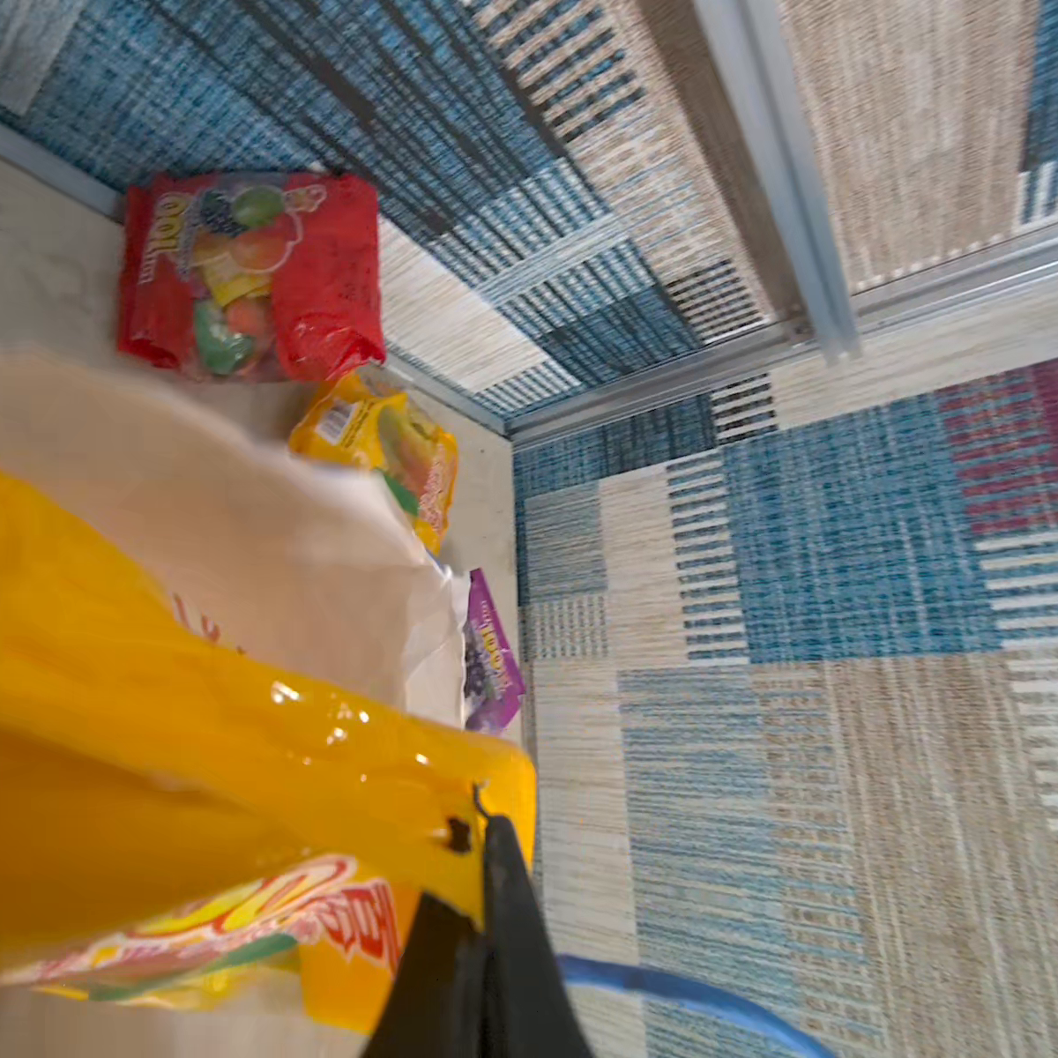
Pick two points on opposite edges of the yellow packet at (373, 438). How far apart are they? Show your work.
Actual size ≈ 15.1 cm
Edge pixels: (316, 397), (451, 496)
Size in the image = √((451 - 316)² + (496 - 397)²) = 167 px
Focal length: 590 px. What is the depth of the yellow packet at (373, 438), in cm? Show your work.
Distance from the camera = focal length × actual size / size in the image = 590 × 15.1 / 167 = 53.3 cm
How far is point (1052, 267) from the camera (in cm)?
48.9
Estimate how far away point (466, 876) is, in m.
0.078
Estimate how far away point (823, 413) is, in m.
0.586
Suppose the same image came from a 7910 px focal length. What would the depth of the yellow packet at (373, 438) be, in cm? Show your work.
Distance from the camera = focal length × actual size / size in the image = 7910 × 15.1 / 167 = 715.2 cm
